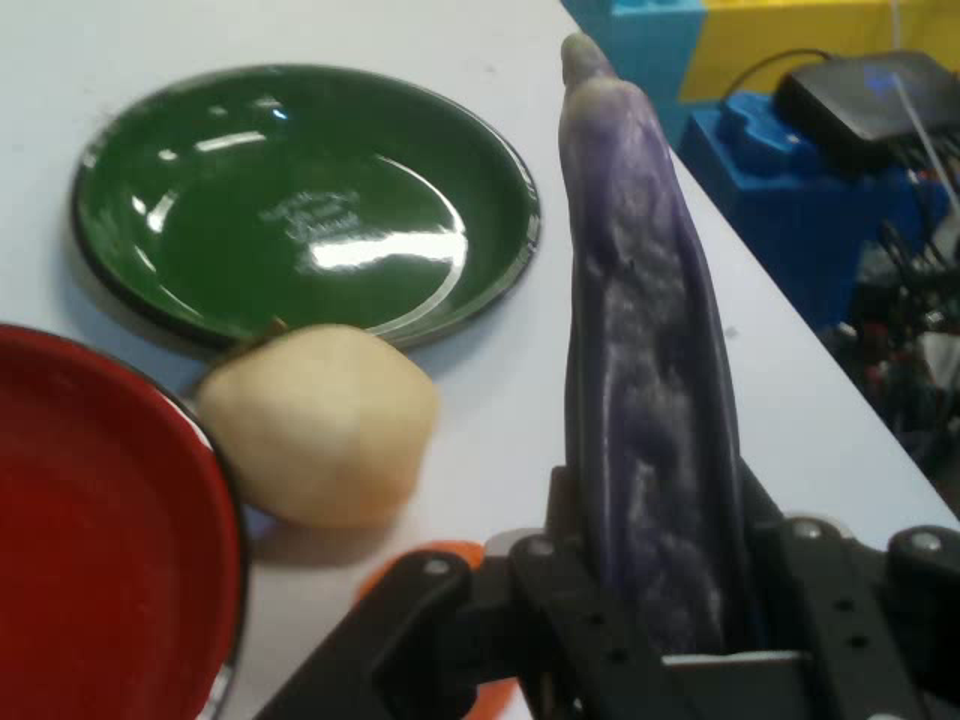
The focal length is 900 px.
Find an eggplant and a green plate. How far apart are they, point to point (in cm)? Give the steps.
Eggplant: at (648, 377), depth ≈ 16.6 cm
Green plate: at (302, 203), depth ≈ 48.2 cm
Gap across the image ≈ 15.2 cm
Depth gap = 48.2 - 16.6 = 31.6 cm
Total distance = √(gap across the image² + depth gap²) = √(15.2² + 31.6²) = 35.1 cm
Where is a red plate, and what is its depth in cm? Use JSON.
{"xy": [105, 557], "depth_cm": 33.1}
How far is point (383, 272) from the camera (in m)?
0.459
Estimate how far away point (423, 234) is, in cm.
48.1
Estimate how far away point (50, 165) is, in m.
0.474
